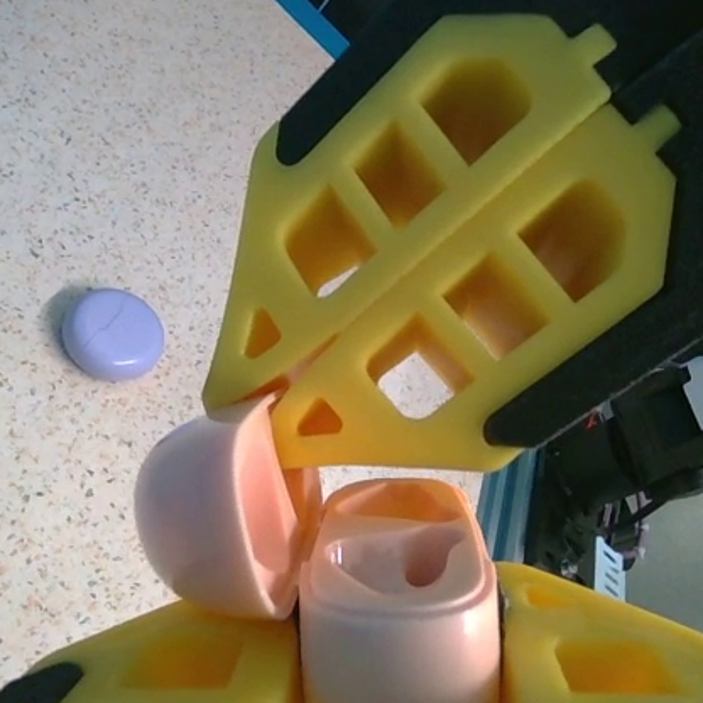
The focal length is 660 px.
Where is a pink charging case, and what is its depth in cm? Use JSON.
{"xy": [397, 619], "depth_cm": 5.8}
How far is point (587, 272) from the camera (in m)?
0.078
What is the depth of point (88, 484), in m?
0.303
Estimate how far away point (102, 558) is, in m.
0.292
